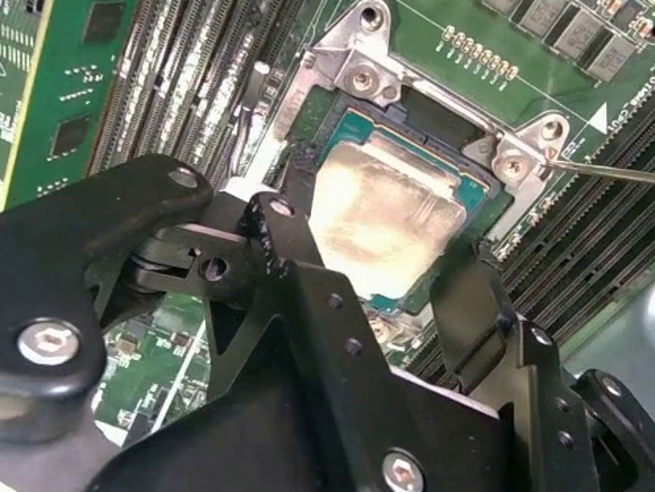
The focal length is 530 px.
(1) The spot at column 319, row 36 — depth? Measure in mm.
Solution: 128 mm
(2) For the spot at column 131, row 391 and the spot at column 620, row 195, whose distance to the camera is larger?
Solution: the spot at column 131, row 391
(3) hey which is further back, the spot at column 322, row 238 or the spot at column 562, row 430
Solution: the spot at column 322, row 238
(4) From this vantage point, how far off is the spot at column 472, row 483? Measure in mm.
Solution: 73 mm
